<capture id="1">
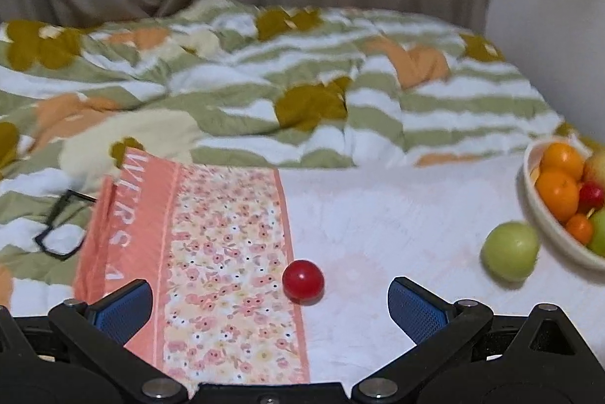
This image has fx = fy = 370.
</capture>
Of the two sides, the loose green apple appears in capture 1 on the right.
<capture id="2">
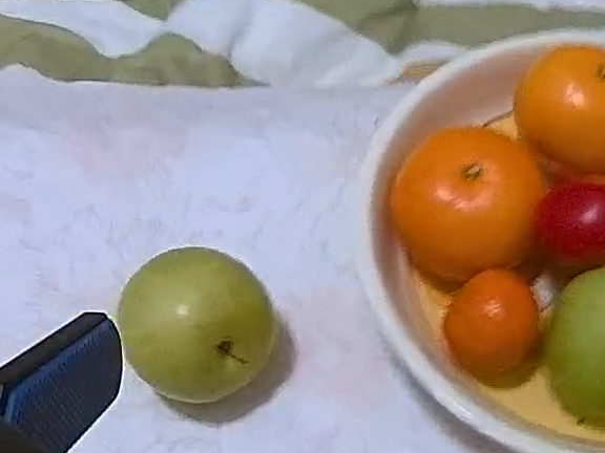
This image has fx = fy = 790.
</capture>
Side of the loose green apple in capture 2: left.
